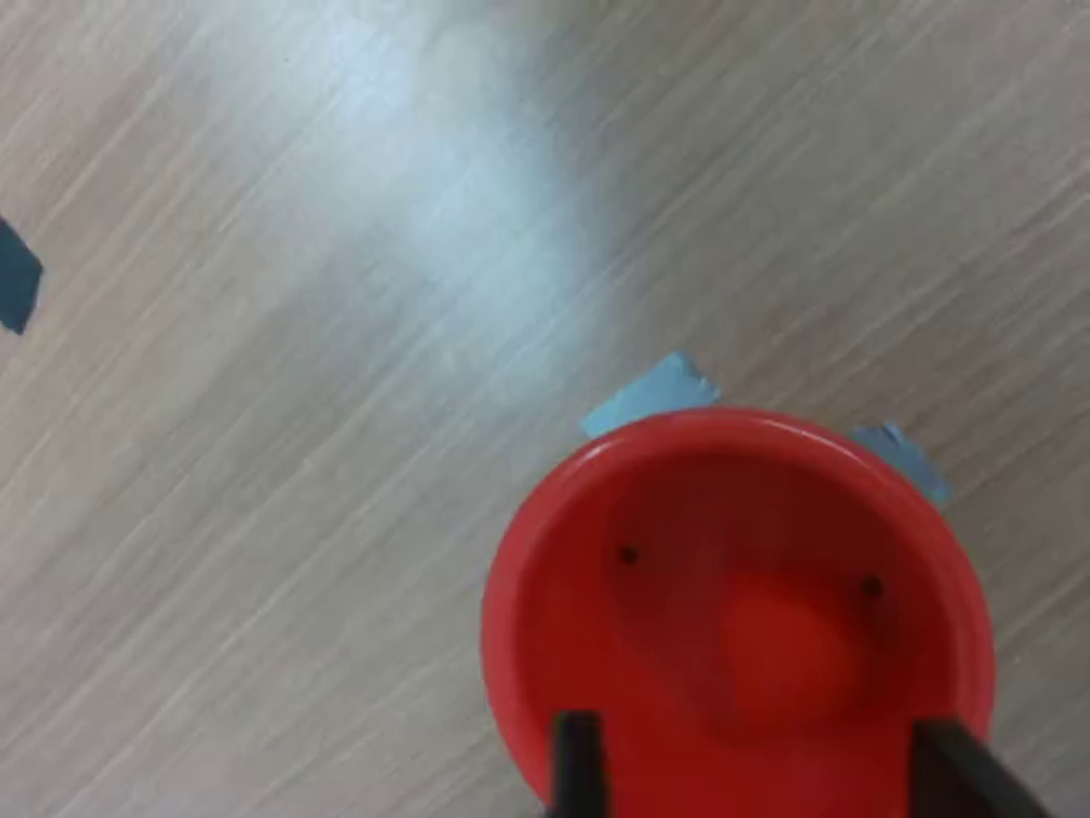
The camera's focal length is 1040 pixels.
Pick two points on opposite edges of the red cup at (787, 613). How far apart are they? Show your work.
Physical size ≈ 9.3 cm
Edges: (484, 613), (986, 613)
Size in pixels = 986 − 484 = 502 px
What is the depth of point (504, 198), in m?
0.274
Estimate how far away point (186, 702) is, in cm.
31.8
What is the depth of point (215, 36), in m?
0.289
